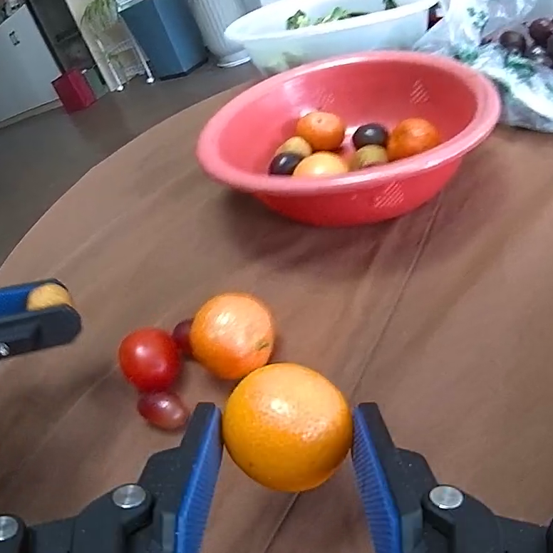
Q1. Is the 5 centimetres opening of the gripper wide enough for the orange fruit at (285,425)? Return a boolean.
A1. true

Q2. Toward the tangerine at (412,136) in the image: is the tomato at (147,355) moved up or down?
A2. up

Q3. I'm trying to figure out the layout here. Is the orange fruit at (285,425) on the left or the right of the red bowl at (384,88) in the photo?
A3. left

